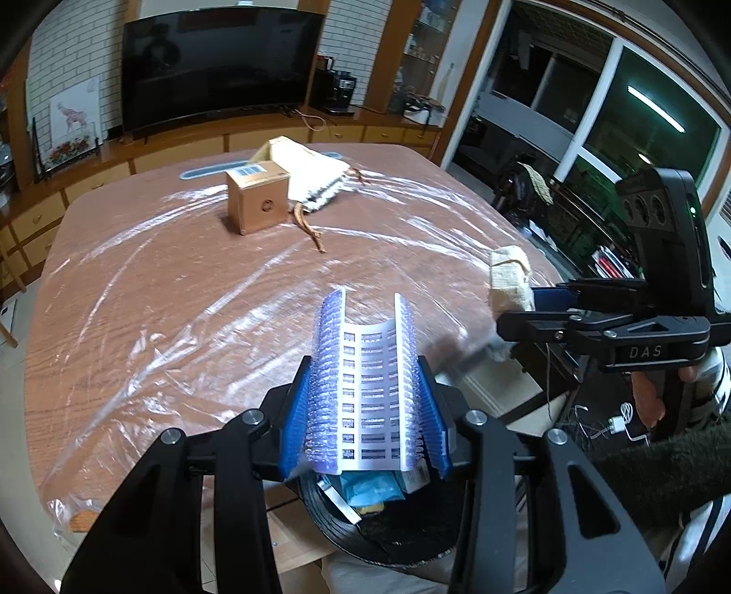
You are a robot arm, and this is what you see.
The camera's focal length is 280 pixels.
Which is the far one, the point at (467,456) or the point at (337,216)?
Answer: The point at (337,216) is the farther one.
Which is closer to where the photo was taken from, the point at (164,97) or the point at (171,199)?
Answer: It's the point at (171,199).
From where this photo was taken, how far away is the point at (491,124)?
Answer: Looks like 2.84 meters.
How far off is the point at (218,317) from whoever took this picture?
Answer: I'd estimate 0.20 meters.
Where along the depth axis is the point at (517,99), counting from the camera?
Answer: Maybe 2.56 meters.
